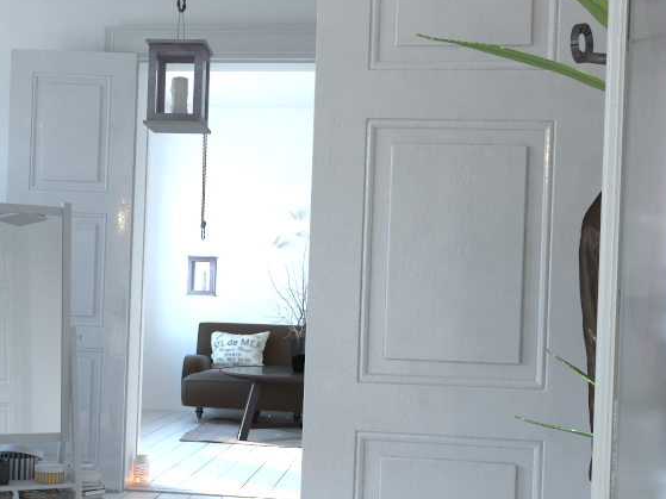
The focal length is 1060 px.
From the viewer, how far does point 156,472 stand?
6.22 m

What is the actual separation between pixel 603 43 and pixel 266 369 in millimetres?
6182

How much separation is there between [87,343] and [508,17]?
144 inches

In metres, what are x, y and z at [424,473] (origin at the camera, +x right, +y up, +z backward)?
(0.21, -0.51, -2.40)

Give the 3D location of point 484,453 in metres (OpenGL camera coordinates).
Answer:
(0.34, -0.46, -2.40)

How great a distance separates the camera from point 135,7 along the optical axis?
573 cm

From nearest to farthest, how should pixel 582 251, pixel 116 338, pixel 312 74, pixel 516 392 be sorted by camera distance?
pixel 582 251, pixel 516 392, pixel 116 338, pixel 312 74

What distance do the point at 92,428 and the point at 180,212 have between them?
172 inches

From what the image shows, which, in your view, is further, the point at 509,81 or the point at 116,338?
the point at 116,338

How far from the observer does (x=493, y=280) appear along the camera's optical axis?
7.92 ft

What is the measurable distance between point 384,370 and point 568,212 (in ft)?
1.79

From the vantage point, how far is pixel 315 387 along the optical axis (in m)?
2.43

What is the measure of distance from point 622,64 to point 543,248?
1.60 meters

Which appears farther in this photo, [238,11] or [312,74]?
[312,74]

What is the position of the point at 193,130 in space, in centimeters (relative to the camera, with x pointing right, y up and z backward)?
(-54, 46, -409)

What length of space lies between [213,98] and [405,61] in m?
7.03

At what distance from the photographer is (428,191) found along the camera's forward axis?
7.99ft

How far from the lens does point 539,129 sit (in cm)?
243

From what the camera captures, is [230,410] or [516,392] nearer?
[516,392]

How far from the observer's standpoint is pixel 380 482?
7.91ft

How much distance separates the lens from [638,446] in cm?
285

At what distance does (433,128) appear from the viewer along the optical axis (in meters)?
2.45

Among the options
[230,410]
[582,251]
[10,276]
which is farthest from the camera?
[230,410]
